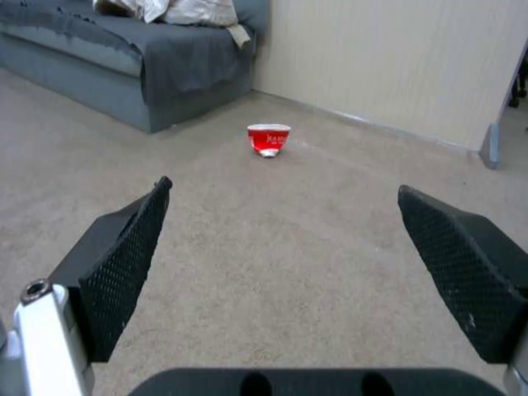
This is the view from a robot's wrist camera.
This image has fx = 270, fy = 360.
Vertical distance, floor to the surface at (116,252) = 0.346 metres
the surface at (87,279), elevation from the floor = 0.348 metres
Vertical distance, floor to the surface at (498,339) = 0.342 metres
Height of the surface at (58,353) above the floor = 0.345 metres
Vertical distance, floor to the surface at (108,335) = 0.333 metres
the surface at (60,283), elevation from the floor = 0.347 metres
